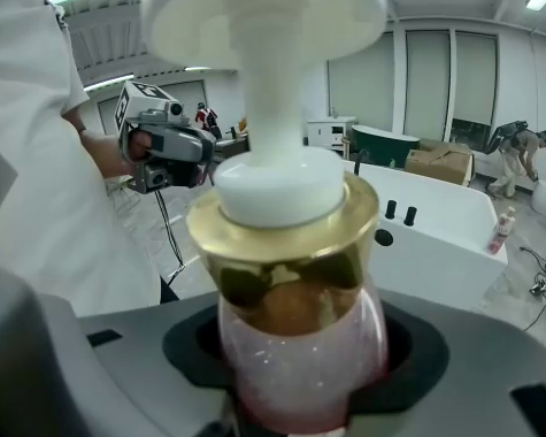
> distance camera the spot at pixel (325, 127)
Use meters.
3.25 m
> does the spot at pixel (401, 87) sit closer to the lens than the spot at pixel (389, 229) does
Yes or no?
No
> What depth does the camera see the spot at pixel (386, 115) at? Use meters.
2.63 m
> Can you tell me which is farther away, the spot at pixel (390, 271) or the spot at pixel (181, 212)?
The spot at pixel (181, 212)
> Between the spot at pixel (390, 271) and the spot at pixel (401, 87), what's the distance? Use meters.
3.37 m
